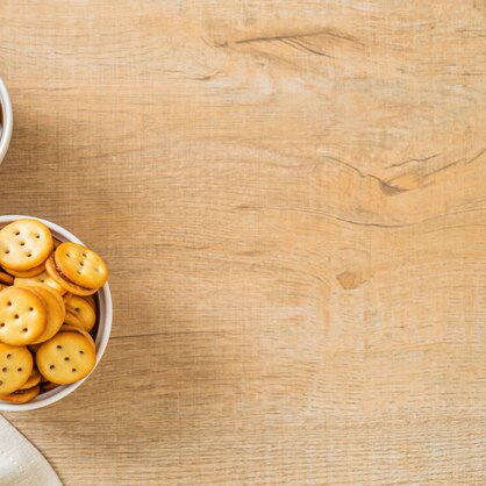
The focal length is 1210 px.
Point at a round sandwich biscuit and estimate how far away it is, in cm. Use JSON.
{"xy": [51, 309], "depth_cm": 68.2}
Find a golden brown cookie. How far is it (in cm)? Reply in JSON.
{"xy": [16, 315], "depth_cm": 67.9}
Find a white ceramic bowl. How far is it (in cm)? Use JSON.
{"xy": [43, 397], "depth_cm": 72.0}
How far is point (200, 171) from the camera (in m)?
0.784
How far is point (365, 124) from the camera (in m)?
0.795
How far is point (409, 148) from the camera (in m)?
0.797
